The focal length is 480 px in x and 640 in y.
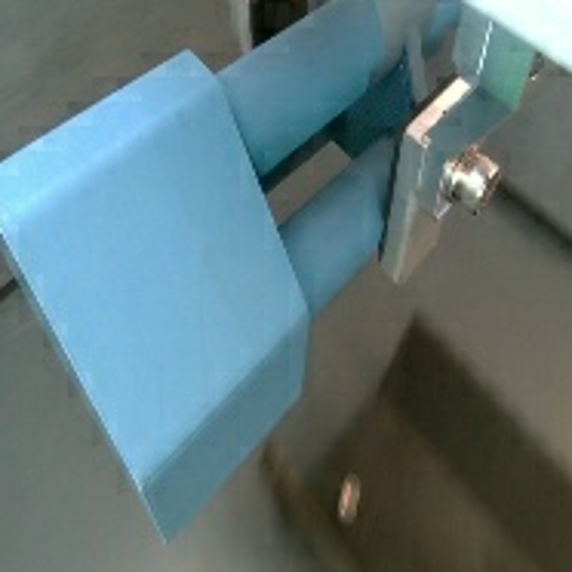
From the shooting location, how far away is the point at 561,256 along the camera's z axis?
0.31m

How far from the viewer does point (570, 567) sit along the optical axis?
0.21 m

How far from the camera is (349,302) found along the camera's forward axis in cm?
30.6

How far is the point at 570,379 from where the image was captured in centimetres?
27.2

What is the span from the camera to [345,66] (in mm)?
121

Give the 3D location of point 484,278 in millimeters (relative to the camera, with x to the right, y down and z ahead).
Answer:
(128, -4, 306)

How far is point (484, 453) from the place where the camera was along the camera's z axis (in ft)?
0.78

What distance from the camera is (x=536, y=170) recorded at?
313mm

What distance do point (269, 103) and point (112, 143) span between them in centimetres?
3.7

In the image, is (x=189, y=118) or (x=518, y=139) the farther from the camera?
(x=518, y=139)

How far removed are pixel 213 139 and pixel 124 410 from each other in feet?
0.14

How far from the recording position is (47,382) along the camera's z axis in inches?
11.82

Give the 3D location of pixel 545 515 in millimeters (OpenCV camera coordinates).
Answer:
(121, 80, 220)

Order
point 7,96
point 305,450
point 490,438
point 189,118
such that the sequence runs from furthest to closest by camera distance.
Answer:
point 7,96 > point 305,450 > point 490,438 > point 189,118

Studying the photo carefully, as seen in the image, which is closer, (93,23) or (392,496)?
(392,496)

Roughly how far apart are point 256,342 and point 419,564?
17.5 cm

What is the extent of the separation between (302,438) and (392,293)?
0.09 m

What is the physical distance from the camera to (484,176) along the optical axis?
0.350ft

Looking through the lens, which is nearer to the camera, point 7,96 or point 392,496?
point 392,496

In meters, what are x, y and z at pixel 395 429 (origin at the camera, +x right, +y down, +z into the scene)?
(0.060, 0.058, 0.261)

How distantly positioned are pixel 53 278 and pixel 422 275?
261mm

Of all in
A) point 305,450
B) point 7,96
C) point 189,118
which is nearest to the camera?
point 189,118

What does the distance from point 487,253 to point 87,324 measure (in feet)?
0.93
